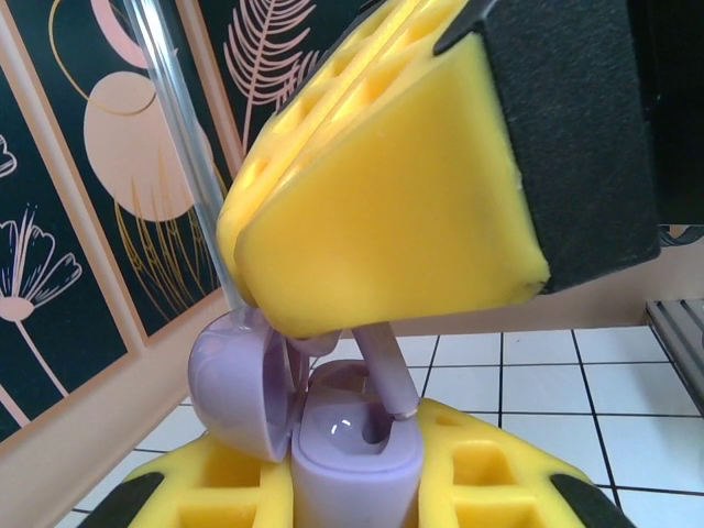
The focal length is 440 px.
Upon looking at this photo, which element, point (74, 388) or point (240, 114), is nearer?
point (74, 388)

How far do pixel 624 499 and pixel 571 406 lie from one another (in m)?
0.13

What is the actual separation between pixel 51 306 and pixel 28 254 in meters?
0.07

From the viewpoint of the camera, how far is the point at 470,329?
0.74 m

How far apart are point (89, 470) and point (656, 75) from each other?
719mm

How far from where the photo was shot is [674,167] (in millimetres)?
83

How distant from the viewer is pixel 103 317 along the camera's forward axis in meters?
0.64

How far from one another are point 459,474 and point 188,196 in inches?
33.11

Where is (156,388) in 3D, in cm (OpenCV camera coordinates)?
(-31.7, 20.1, 70.9)

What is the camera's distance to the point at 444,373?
619 mm

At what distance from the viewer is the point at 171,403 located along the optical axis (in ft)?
2.36

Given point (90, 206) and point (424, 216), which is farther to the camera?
point (90, 206)

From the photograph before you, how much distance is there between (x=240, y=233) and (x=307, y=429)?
33 millimetres

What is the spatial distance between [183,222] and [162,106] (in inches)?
8.42

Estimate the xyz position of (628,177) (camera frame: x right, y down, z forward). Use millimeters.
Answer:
(40, -13, 62)

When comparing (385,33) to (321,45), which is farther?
(321,45)

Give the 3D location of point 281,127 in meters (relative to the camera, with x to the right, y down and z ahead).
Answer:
(-0.012, -0.025, 0.079)

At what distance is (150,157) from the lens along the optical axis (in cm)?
74.9

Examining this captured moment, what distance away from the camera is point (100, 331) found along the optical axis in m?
0.63

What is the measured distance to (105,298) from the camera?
0.64m

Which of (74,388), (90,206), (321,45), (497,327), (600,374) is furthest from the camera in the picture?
(497,327)

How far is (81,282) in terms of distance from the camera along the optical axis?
0.61 meters

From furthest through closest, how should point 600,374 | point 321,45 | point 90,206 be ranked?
1. point 321,45
2. point 90,206
3. point 600,374
